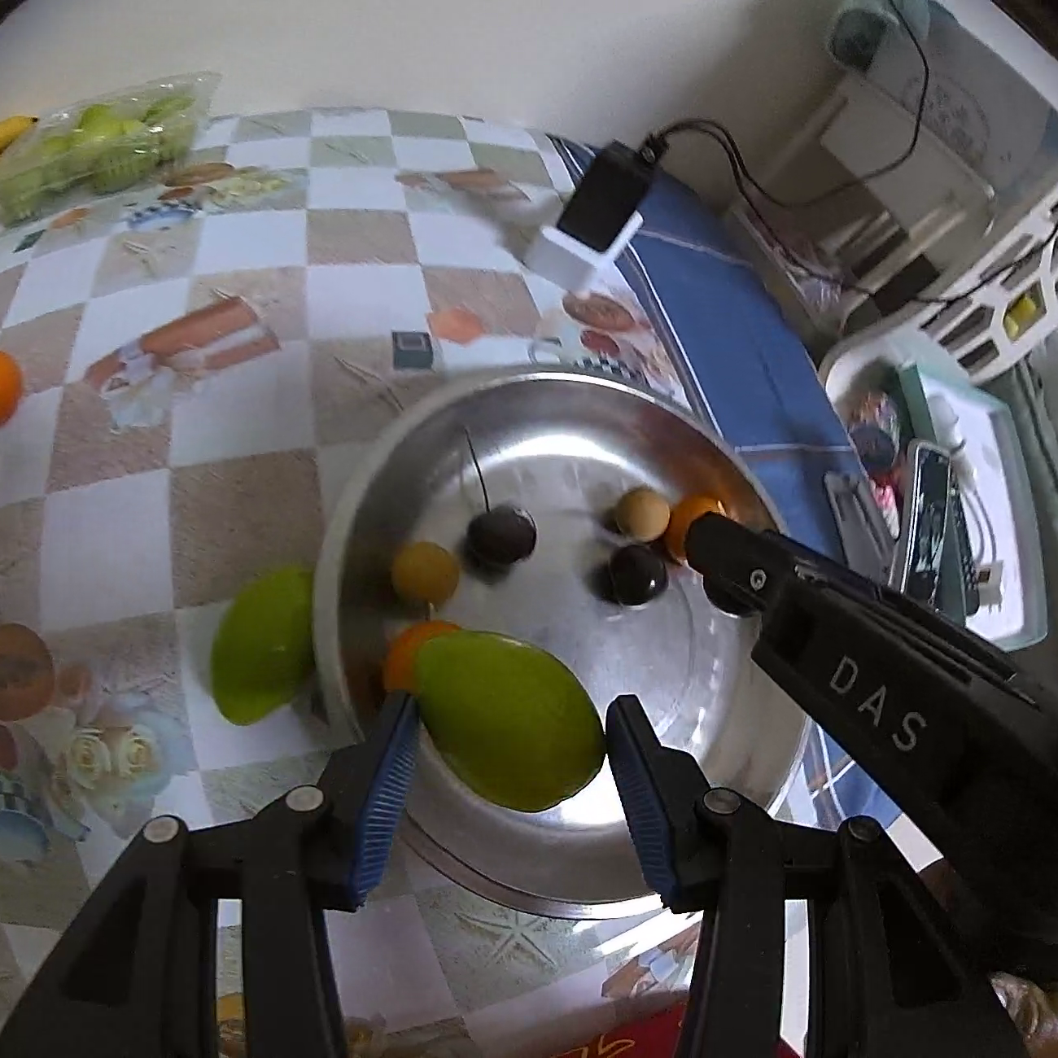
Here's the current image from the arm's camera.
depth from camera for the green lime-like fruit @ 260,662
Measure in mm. 140 millimeters.
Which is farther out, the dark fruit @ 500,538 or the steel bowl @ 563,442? The steel bowl.
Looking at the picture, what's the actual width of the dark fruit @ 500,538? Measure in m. 0.028 meters.
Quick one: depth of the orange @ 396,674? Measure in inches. 6.1 inches.
